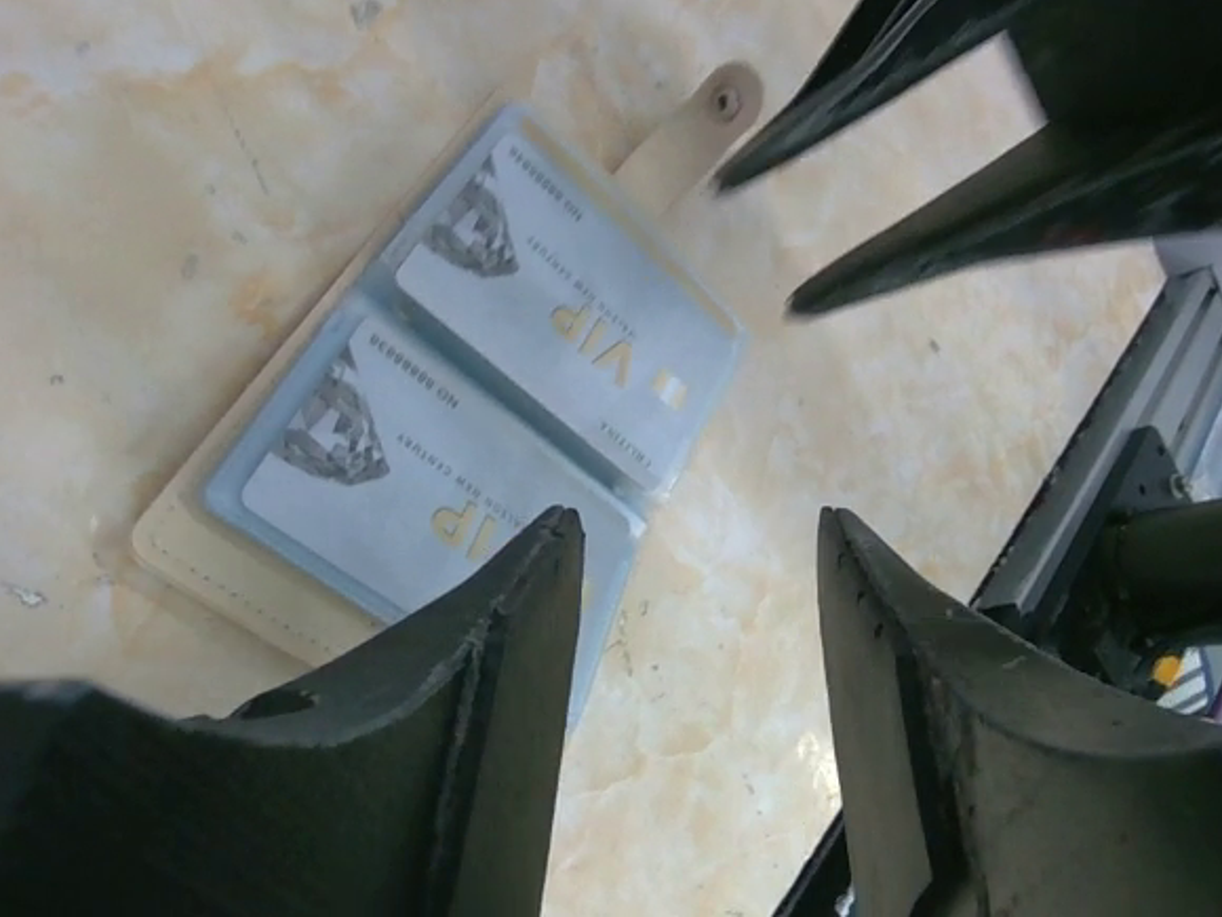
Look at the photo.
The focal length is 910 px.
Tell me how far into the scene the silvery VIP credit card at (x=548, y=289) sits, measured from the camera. 9.1 inches.
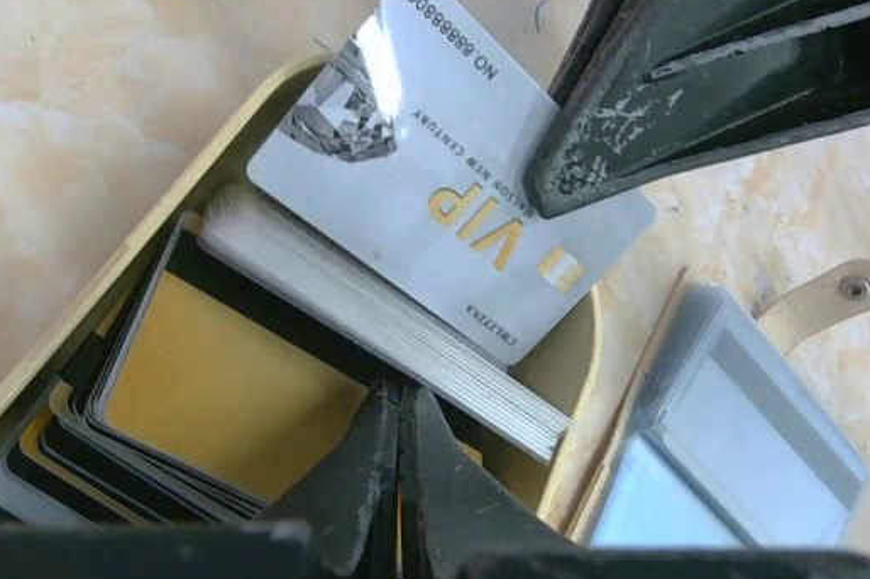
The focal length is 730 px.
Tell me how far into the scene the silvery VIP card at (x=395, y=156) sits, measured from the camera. 5.9 inches.
